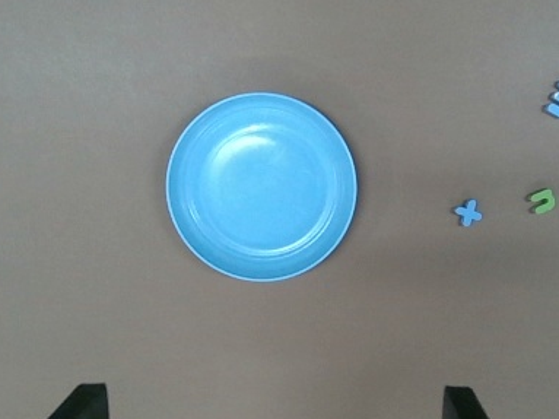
Do you know how wide the blue plate is?
(A) 0.079 meters
(B) 0.199 meters
(C) 0.125 meters

B

What distance is the blue plate from the camera at?
(A) 0.612 meters
(B) 1.282 meters
(C) 0.292 meters
(D) 0.139 meters

A

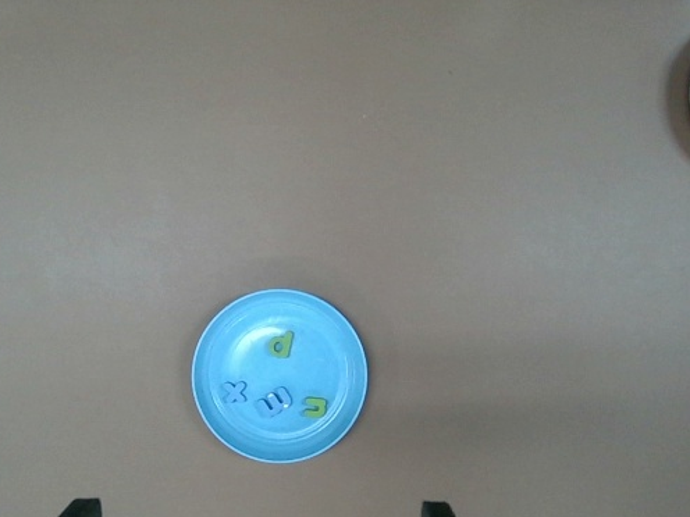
What distance is the blue plate from the camera at?
(A) 0.959 meters
(B) 0.633 meters
(C) 1.455 meters
(D) 2.207 meters

B

